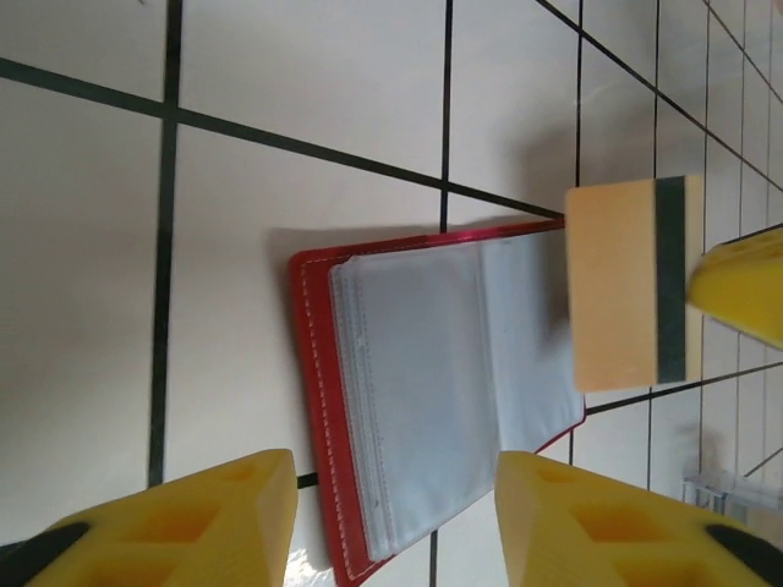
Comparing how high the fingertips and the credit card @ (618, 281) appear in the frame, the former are lower.
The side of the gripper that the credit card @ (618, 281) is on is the right.
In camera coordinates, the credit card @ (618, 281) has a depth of 19.6 centimetres.
